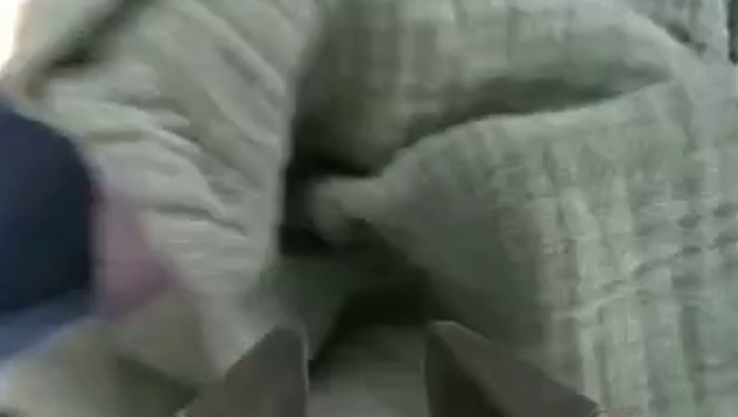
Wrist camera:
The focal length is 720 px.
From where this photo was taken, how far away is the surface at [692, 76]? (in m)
It's about 0.123 meters away.
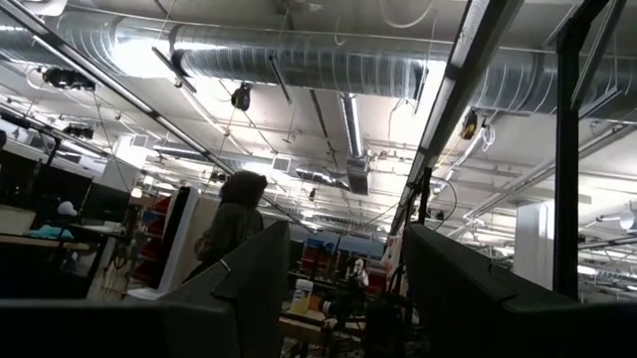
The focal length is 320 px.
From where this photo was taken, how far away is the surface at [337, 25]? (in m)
It's about 2.802 meters away.
